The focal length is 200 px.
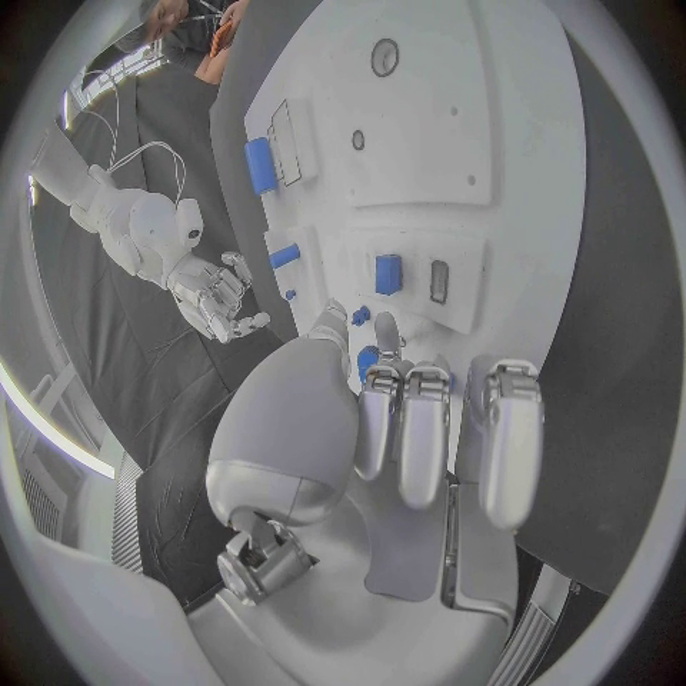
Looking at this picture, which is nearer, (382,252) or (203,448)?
(382,252)

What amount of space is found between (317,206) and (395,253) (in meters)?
0.11

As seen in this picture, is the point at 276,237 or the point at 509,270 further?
the point at 276,237

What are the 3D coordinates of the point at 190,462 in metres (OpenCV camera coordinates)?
(-0.874, 0.530, 0.802)

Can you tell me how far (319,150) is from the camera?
5.93 inches

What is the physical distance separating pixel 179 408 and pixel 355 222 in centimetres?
135.2

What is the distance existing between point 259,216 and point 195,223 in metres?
0.16

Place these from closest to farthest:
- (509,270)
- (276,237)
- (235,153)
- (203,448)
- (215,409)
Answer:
1. (509,270)
2. (276,237)
3. (235,153)
4. (203,448)
5. (215,409)

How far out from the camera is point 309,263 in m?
0.22

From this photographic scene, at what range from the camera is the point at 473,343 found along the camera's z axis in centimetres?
12.3

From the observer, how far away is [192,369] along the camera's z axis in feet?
3.10

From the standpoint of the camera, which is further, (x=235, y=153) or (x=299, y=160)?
(x=235, y=153)

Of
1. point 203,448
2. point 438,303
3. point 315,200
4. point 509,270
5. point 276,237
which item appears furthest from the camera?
point 203,448

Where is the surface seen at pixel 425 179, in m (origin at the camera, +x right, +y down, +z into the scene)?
(0.046, -0.078, 0.094)

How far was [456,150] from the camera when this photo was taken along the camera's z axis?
0.07m

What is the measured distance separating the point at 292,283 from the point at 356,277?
14.5cm

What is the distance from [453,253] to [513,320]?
0.168 ft

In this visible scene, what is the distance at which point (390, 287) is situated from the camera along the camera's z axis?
0.447 feet

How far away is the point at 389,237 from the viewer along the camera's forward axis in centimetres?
13.3

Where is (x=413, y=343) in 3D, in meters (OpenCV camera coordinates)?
(0.061, -0.001, 0.171)

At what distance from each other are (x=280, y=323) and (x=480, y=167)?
49.8 cm

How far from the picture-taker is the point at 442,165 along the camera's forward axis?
8.3cm

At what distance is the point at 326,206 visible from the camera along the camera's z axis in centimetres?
18.0
